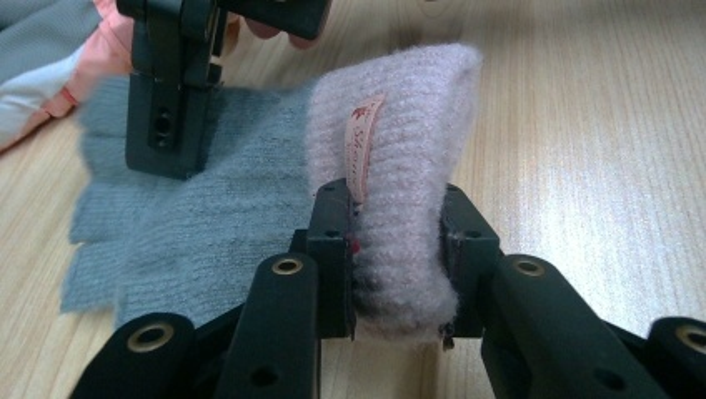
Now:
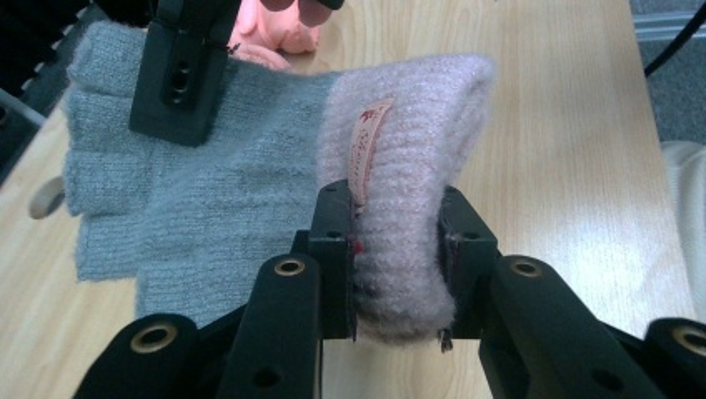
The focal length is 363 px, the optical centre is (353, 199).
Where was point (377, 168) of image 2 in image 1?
moved
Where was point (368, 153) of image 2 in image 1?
moved
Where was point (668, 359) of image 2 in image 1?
on the gripper
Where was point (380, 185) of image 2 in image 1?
moved
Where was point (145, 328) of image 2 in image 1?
on the gripper
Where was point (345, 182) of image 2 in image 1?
moved
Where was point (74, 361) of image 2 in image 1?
out of view
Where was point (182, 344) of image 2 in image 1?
on the gripper
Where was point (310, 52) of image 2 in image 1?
out of view
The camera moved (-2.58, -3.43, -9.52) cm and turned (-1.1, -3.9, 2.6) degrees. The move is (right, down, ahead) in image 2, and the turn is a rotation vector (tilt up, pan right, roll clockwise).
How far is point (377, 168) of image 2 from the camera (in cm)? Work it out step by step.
Match in image 1: it moved, so can't triangulate
Depth: about 9.7 cm
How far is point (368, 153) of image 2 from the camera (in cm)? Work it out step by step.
Match in image 1: it moved, so can't triangulate
Depth: about 9.9 cm
